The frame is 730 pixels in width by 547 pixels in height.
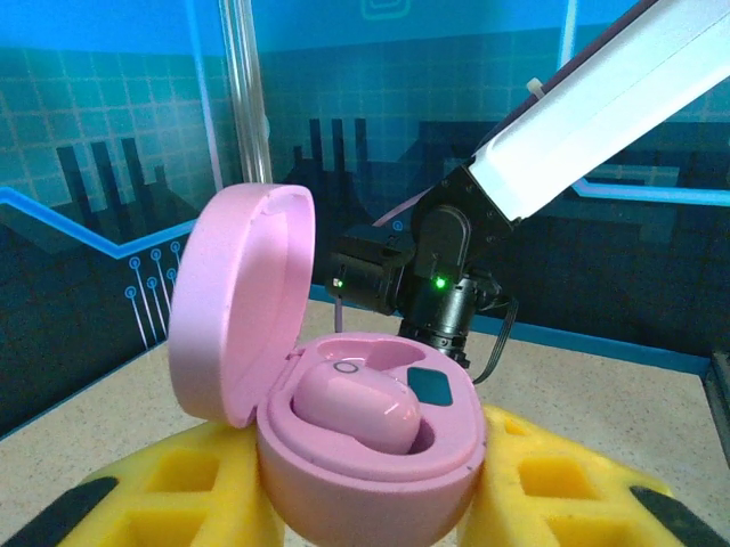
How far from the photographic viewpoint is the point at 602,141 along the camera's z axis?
0.853 ft

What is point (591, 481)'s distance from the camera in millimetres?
61

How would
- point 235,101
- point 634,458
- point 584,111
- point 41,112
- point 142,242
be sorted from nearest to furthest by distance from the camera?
point 584,111 < point 634,458 < point 41,112 < point 142,242 < point 235,101

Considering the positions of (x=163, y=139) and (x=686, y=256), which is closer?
(x=686, y=256)

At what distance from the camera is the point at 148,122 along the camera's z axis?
2.060ft

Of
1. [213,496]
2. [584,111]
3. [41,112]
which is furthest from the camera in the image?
[41,112]

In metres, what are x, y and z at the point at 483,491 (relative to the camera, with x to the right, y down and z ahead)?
(0.017, 0.031, 0.063)

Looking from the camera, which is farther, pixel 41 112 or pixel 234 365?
pixel 41 112

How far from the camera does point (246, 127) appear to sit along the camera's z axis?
30.18 inches

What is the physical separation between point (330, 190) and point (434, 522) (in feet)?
2.417

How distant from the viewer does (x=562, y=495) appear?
6.6 centimetres

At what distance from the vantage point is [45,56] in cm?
50.2

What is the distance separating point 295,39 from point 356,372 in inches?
29.35

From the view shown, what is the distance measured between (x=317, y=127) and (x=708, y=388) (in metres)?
0.659

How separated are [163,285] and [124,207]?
0.135 m

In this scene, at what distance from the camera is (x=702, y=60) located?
0.750ft

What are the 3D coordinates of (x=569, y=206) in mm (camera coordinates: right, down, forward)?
(279, -90, 603)

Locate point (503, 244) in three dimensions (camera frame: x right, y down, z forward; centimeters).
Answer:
(20.7, -4.3, 66.4)

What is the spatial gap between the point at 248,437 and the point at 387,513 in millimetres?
24

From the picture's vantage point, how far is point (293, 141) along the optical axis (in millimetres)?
771

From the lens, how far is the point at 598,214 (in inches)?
23.22

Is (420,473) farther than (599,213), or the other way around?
(599,213)

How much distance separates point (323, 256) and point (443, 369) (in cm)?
75.0
